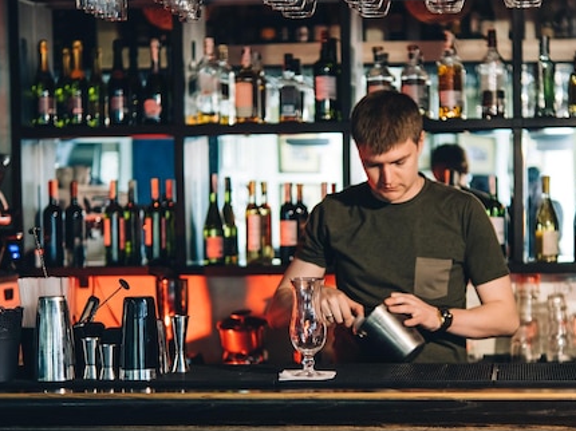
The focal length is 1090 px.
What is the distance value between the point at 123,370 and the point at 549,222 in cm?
206

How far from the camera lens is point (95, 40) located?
14.0 feet

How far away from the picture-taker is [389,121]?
2.81 metres

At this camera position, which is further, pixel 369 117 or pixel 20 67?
pixel 20 67

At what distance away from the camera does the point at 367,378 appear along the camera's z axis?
7.56ft

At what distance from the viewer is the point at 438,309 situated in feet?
9.03

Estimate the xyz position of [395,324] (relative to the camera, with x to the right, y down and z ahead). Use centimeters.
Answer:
(25, 25, 252)

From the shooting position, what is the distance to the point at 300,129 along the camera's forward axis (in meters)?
3.77

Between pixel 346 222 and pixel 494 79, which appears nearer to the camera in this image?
pixel 346 222

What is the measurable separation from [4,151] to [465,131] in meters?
1.80

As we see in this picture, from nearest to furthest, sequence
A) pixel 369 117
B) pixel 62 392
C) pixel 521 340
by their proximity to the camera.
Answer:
pixel 62 392, pixel 369 117, pixel 521 340

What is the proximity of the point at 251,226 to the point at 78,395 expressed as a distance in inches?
71.0

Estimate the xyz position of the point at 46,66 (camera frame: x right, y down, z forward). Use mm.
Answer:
(-906, -560, 4134)

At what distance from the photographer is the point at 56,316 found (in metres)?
2.38

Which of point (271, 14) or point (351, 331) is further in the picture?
point (271, 14)

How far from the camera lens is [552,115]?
3716 mm

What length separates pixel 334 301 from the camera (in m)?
2.56

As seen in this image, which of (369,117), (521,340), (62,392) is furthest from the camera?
(521,340)

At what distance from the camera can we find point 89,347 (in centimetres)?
239

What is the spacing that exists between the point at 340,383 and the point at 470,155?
1925mm

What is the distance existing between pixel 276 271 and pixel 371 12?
4.39 feet

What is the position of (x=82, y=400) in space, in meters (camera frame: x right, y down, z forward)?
(-0.41, 0.37, 2.18)

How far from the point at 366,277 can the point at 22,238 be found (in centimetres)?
152
